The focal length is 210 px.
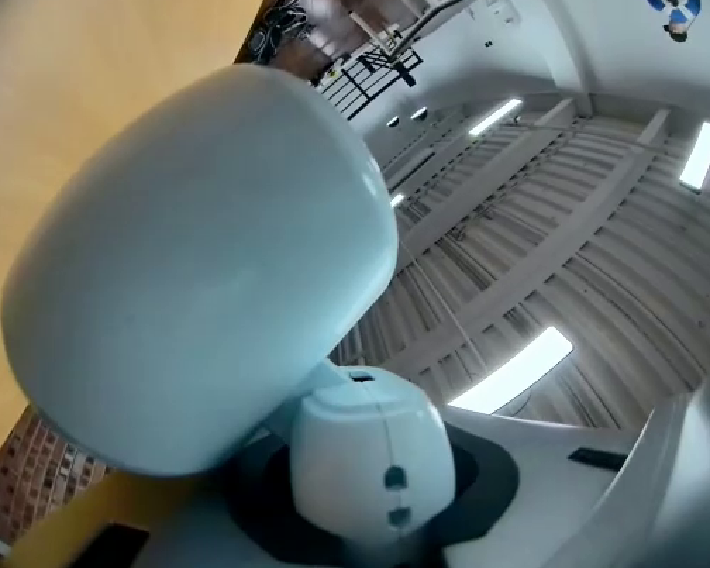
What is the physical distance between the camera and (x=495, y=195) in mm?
2602

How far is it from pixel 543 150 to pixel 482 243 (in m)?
2.06

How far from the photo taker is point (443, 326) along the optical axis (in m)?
1.85

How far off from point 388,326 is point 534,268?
1813mm

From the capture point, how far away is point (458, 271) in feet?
7.89

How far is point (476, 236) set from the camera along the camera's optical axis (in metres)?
2.49

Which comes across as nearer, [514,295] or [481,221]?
[514,295]

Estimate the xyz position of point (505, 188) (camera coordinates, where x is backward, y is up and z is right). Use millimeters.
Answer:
(-2533, 1408, 2162)

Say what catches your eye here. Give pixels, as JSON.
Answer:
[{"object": "pale blue handheld fan", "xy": [207, 271]}]

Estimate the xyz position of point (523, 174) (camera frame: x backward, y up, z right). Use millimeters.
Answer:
(-2389, 1625, 2435)

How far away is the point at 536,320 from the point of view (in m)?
1.46

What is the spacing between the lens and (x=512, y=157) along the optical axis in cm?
235.0

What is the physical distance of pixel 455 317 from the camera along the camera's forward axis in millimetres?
1762

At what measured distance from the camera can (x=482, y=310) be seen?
167.0 cm

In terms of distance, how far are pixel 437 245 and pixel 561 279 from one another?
5.626ft

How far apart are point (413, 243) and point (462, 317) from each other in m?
1.52

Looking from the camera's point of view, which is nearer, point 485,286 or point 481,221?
point 485,286
